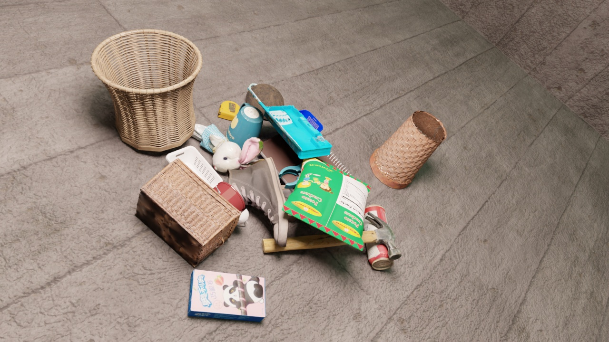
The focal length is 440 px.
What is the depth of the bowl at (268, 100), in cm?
130.4
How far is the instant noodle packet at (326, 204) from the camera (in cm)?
103.5
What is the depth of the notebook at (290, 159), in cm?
116.9
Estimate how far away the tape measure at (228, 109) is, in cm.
123.9
